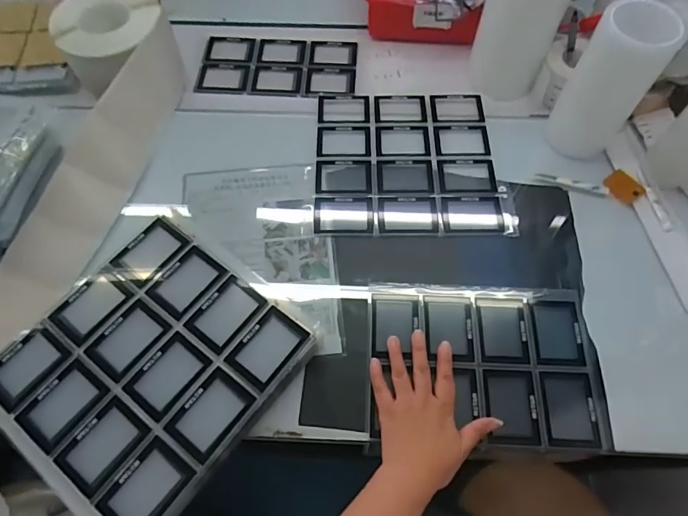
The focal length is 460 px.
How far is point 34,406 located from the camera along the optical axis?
503 mm

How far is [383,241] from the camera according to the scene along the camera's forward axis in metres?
0.656

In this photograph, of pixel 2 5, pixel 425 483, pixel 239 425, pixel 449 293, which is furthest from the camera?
pixel 2 5

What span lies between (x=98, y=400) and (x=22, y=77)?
0.586m

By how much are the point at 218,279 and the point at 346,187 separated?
0.780ft

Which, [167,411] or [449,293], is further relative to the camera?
[449,293]

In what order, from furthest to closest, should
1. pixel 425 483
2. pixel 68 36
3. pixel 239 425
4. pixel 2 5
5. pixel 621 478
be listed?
pixel 621 478
pixel 2 5
pixel 68 36
pixel 239 425
pixel 425 483

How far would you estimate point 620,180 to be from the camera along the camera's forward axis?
0.672 m

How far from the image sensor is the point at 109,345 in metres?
0.532

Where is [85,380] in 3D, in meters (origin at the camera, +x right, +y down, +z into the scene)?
(-0.294, 0.139, 0.517)

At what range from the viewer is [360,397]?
551 millimetres

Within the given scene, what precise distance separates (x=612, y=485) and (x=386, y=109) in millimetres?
913

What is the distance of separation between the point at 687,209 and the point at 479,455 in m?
0.507

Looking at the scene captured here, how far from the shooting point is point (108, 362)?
52.1 centimetres

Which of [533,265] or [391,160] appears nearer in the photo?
[533,265]

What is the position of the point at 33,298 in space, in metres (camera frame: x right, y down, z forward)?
(-0.410, 0.054, 0.603)

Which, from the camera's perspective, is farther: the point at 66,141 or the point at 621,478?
the point at 621,478

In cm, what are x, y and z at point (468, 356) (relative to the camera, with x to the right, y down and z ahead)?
(15.4, 12.2, 56.7)

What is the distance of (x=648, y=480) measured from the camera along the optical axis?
0.872 metres

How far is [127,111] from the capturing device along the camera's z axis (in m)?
0.678

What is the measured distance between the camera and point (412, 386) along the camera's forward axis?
53.7 cm

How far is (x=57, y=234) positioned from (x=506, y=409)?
2.042 feet

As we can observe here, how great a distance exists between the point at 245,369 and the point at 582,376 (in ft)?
1.324
